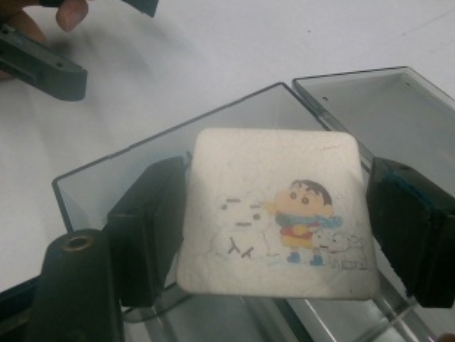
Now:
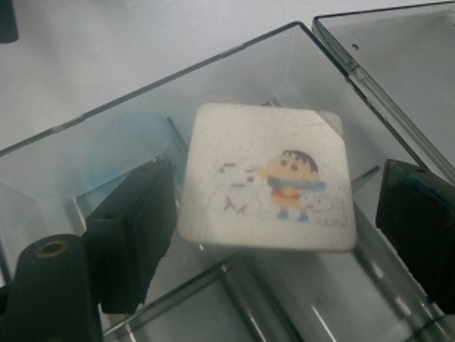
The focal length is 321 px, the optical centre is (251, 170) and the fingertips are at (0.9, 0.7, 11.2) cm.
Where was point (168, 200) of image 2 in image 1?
[182, 200]
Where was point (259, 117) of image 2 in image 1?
[265, 142]
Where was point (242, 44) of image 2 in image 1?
[240, 98]
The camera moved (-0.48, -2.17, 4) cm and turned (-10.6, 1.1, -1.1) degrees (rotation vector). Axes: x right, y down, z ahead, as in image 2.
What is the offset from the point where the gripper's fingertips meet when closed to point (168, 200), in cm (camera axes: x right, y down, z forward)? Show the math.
Match in image 1: (182, 200)
Lens distortion: small
Without the rotation = (182, 200) rotated by (10.6, -1.1, 1.1) degrees = (175, 139)
Disparity in y = 139 - 200 = -61 px
Pixels from centre = 139 - 170 = -31 px
Depth = (focal length · move down - pixels from centre · move ahead) / disparity = (321 · (-2.17) - (-31) · 4) / (-61) = (-696.57 - (-124)) / (-61) = -572.57 / (-61) = 9.4 cm
Right of the camera = (x - centre x) · depth / focal length = (168 - 251) · 9.4 / 321 = -2.4 cm
Down from the camera = (y - centre y) · depth / focal length = (200 - 170) · 9.4 / 321 = 0.9 cm
From the fingertips = (right, down, depth) - fingertips = (-2.4, 0.9, 9.4) - (0.9, 0.7, 11.2) = (-3.3, 0.2, -1.8) cm
Would closing now pinch that exact spot? maybe
